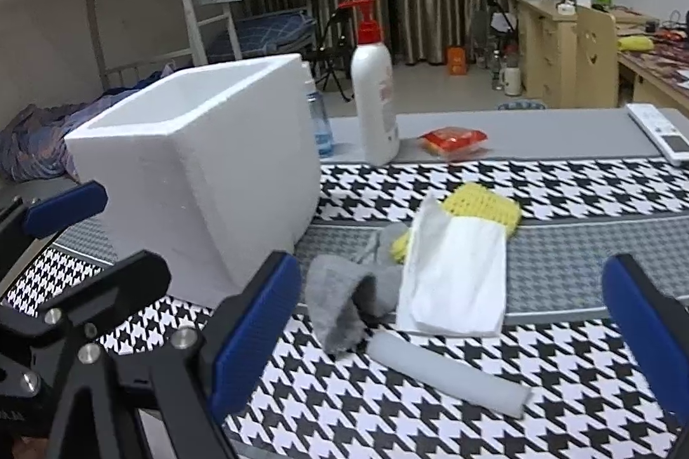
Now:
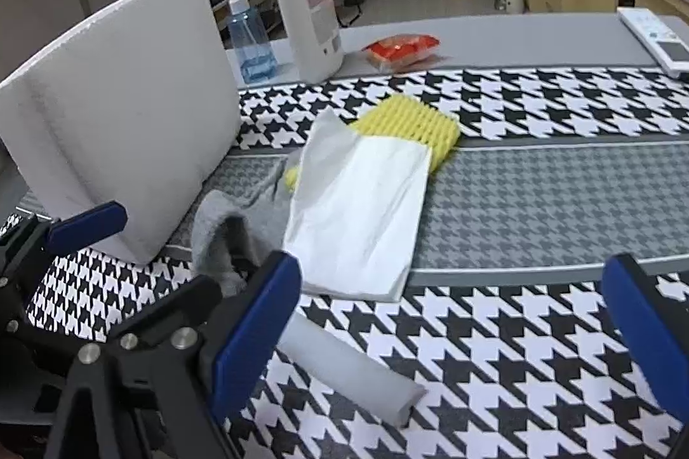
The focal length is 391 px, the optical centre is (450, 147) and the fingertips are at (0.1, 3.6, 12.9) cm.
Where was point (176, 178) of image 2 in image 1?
[278, 241]
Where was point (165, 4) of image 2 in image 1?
[277, 87]
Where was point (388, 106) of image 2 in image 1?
[465, 192]
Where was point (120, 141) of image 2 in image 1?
[242, 206]
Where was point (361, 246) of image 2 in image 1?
[466, 298]
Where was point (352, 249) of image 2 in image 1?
[460, 301]
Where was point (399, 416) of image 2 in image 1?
[519, 411]
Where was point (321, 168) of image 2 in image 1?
[429, 241]
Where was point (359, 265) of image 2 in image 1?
[466, 312]
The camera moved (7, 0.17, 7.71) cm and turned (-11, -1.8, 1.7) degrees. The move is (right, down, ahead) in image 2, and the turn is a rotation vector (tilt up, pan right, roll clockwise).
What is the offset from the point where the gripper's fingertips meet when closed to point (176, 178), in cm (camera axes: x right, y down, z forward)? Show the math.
In image 1: (278, 241)
Lens distortion: too large to triangulate
Depth by eye ≈ 23.7 cm
Right of the camera ≈ -20.4 cm
Down from the camera ≈ 2.3 cm
Offset = (right, down, depth) - fingertips = (-20.4, 2.3, 23.7) - (0.1, 3.6, 12.9) = (-20.5, -1.3, 10.8) cm
Between the fingers? no
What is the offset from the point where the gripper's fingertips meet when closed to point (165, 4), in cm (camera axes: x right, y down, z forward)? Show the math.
In image 1: (277, 87)
Lens distortion: too large to triangulate
Depth by eye ≈ 21.1 cm
Right of the camera ≈ -20.6 cm
Down from the camera ≈ -10.3 cm
Offset = (right, down, depth) - fingertips = (-20.6, -10.3, 21.1) - (0.1, 3.6, 12.9) = (-20.7, -13.9, 8.2) cm
Between the fingers? no
